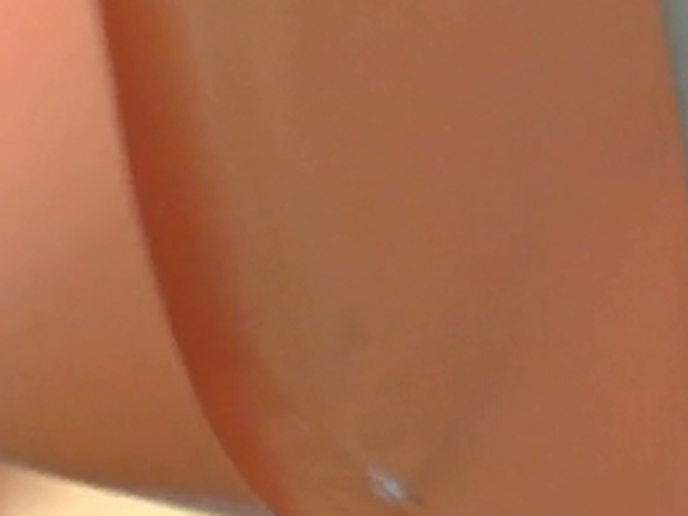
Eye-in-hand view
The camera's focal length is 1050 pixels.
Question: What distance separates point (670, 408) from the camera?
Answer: ~11.1 cm

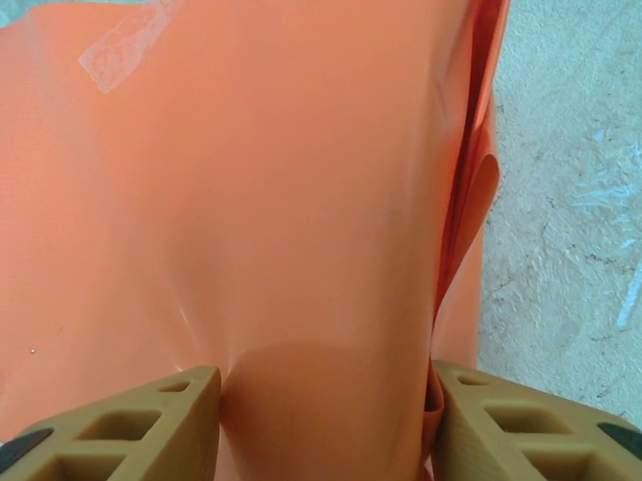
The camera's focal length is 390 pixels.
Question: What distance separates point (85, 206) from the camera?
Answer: ~11.9 cm

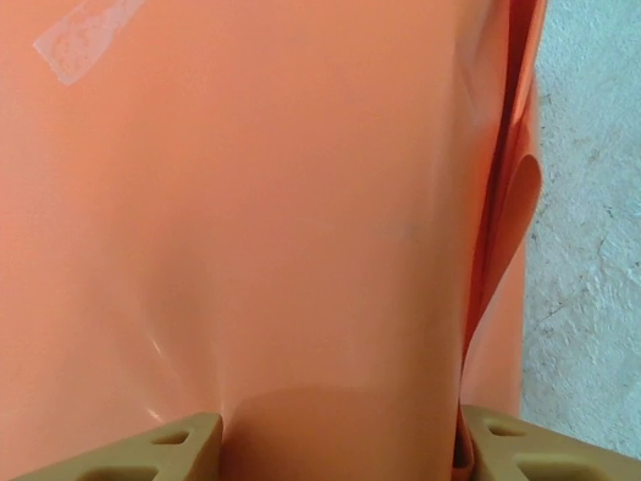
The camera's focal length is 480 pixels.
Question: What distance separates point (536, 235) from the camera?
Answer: ~13.3 cm

